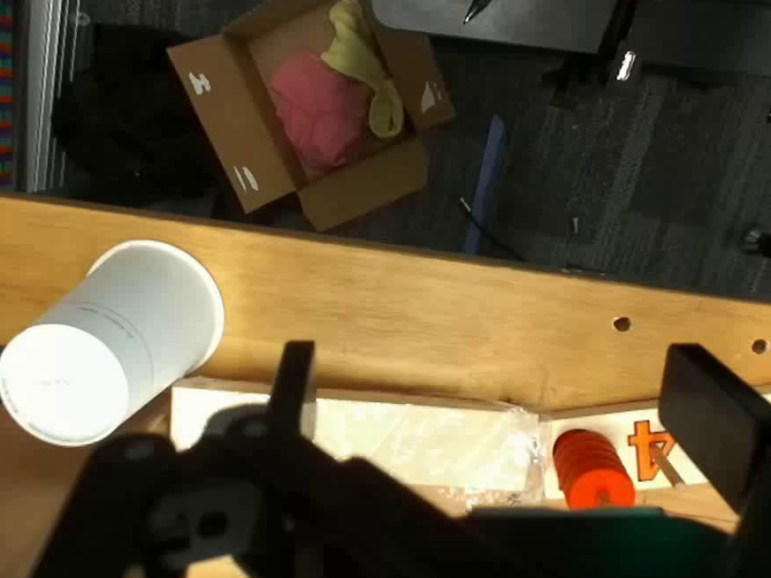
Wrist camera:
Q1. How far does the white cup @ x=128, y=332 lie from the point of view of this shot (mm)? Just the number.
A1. 301

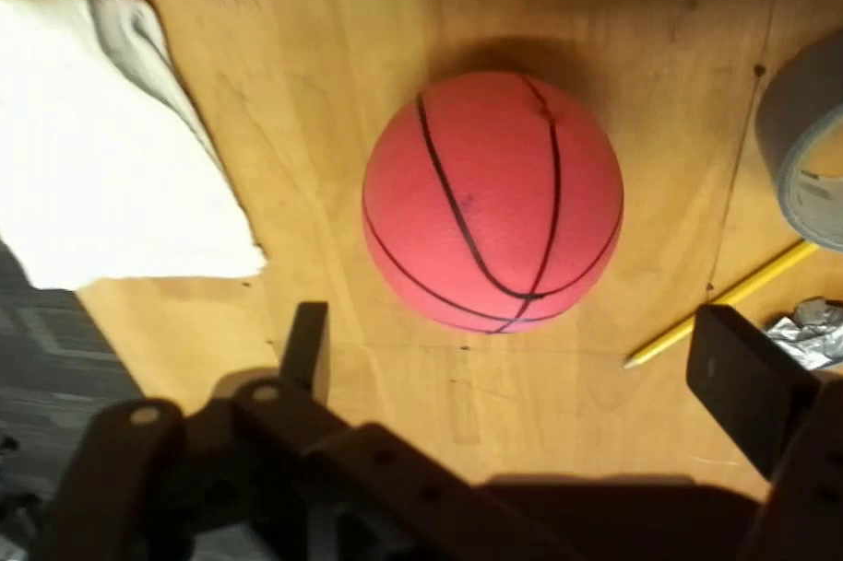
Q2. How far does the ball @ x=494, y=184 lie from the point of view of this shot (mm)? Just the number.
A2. 250

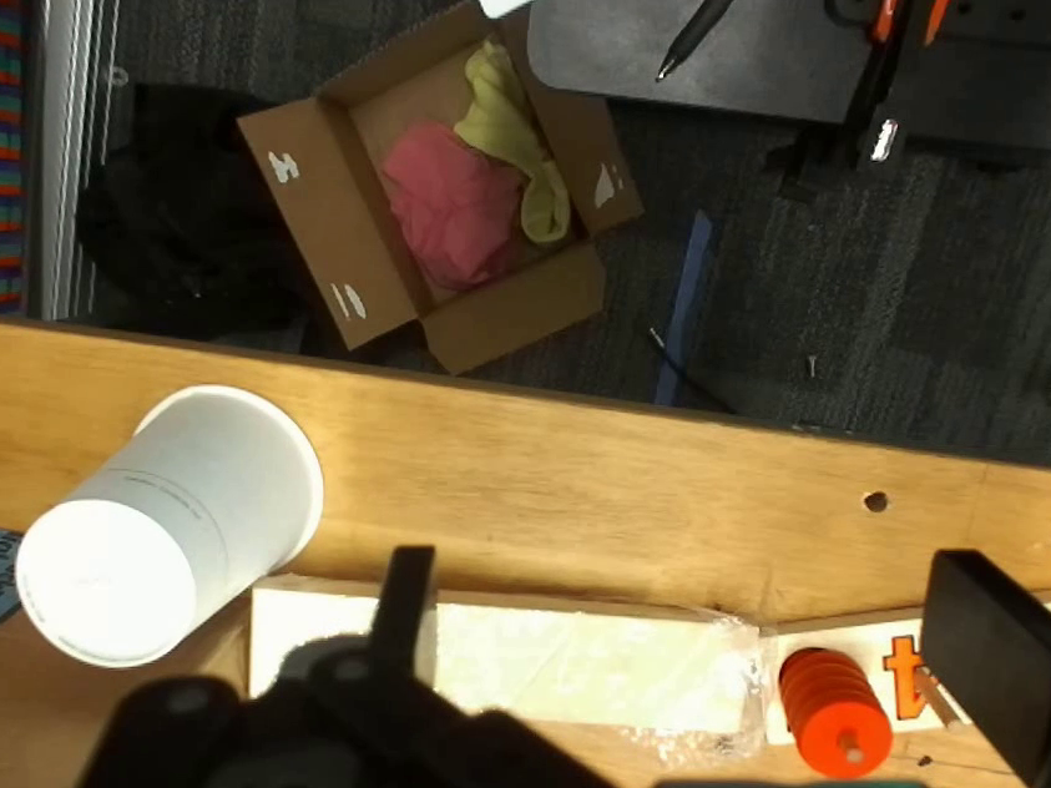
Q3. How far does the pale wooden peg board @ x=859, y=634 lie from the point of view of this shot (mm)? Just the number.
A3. 392

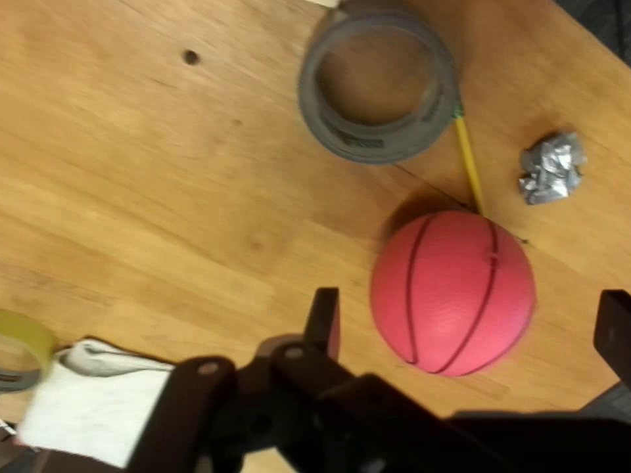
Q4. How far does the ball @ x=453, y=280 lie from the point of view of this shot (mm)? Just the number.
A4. 299

